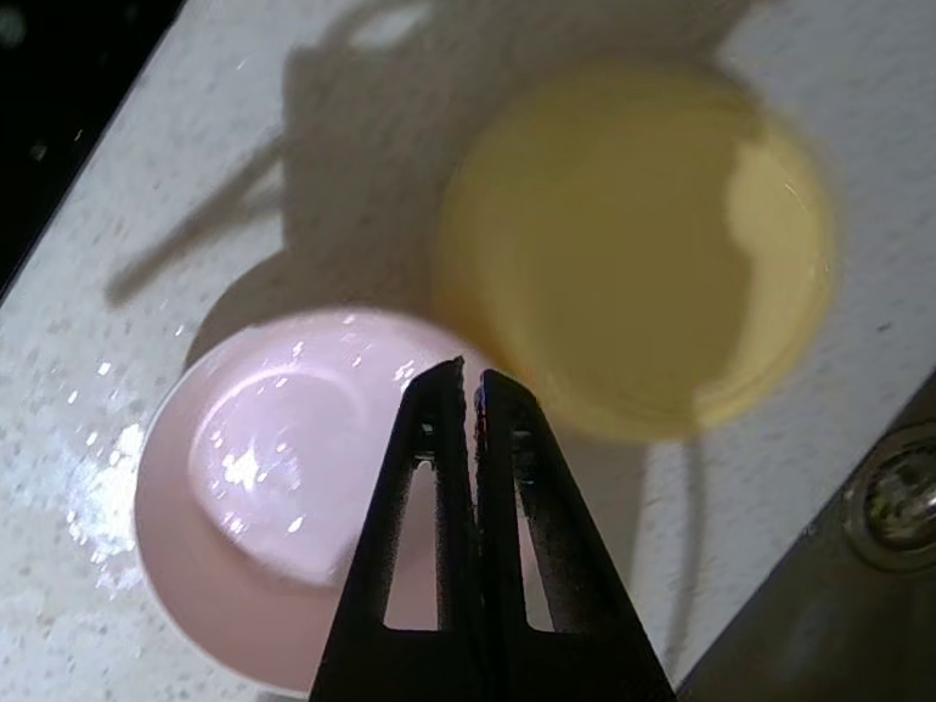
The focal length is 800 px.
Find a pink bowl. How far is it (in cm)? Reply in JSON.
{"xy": [269, 431], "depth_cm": 26.3}
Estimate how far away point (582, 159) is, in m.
0.214
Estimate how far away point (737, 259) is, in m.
0.225
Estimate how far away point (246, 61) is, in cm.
23.8
